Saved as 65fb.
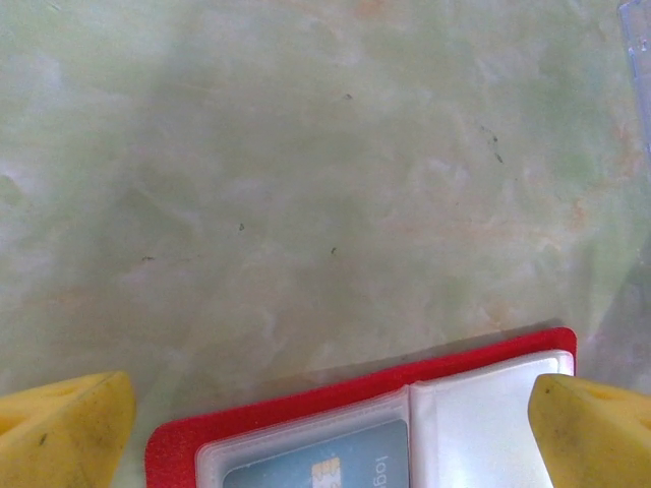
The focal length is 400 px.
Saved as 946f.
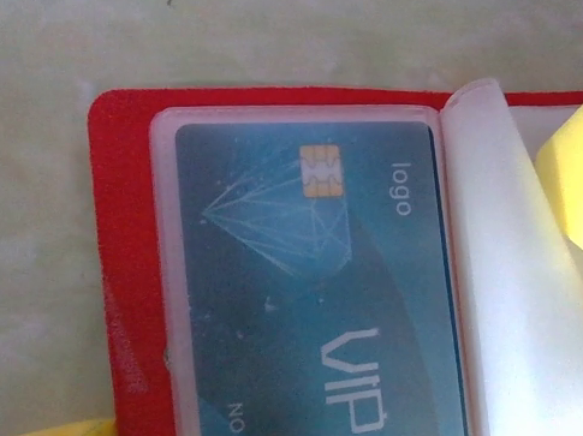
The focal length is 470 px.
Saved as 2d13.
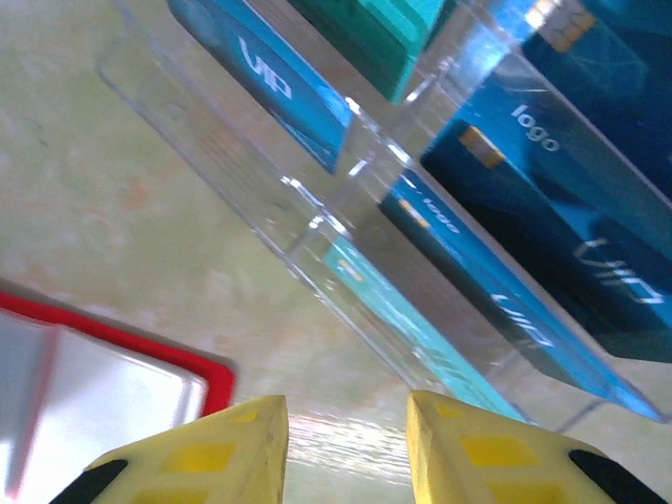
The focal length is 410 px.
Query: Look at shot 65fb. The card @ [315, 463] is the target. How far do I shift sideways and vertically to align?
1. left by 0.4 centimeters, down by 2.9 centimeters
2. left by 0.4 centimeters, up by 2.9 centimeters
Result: 1.
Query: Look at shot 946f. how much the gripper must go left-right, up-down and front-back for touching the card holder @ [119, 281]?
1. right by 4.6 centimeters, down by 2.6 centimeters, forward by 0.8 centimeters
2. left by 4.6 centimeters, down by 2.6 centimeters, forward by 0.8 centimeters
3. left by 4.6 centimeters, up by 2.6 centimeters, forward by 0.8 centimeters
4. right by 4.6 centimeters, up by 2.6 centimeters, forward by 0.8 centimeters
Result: 3.
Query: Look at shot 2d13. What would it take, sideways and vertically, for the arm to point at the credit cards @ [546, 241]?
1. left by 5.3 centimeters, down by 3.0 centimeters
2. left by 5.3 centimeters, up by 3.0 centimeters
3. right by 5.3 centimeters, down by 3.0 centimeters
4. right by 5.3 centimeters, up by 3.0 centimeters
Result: 4.
